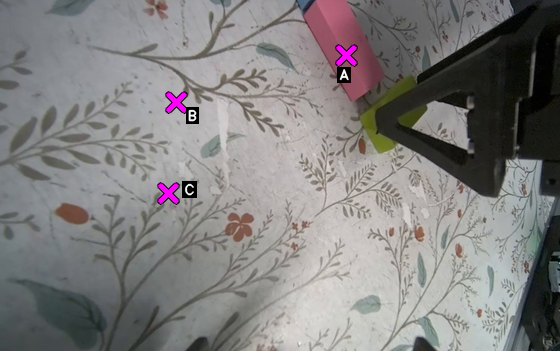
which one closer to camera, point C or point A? point C
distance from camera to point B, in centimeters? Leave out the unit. 13.4
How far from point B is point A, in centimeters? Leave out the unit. 10.7
